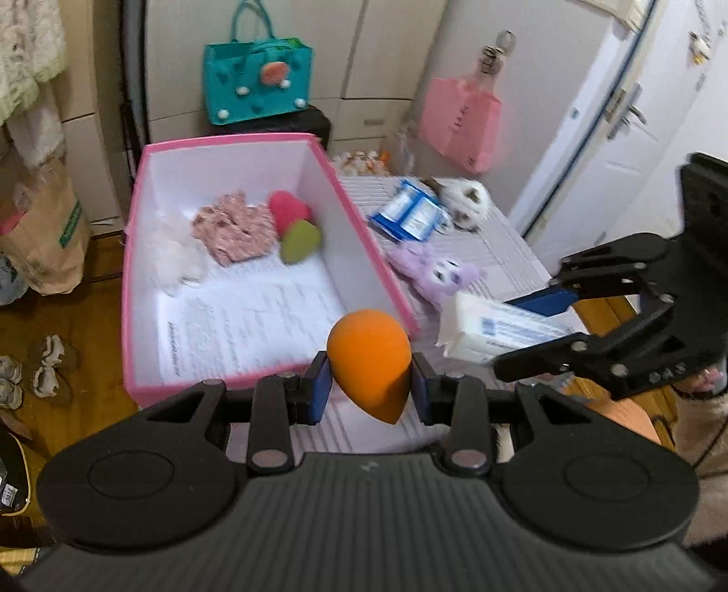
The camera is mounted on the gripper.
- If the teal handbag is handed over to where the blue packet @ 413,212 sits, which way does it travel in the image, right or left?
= right
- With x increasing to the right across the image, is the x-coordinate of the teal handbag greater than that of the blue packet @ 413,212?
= no
